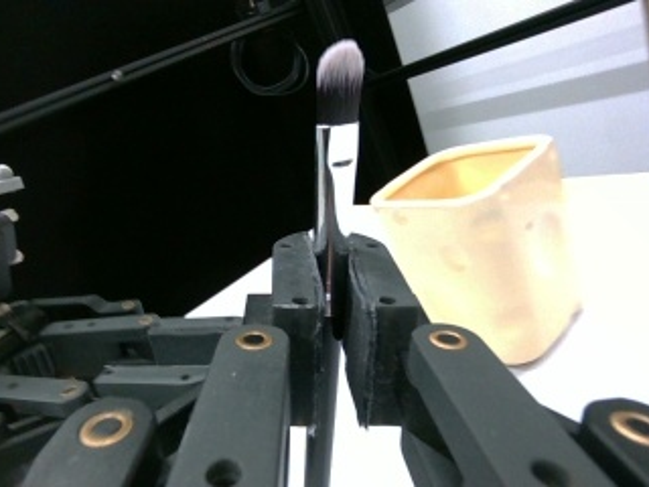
Measure how far the brush located at (x=331, y=173) and the point at (x=3, y=45) are from each other. Report lengths in m.
1.397 m
In terms of depth, which comes first from the camera: the brush located at (x=331, y=173) or the point at (x=65, y=130)?
the brush located at (x=331, y=173)
Of the point at (x=333, y=250) and the point at (x=3, y=45), which has the smaller depth?
the point at (x=333, y=250)
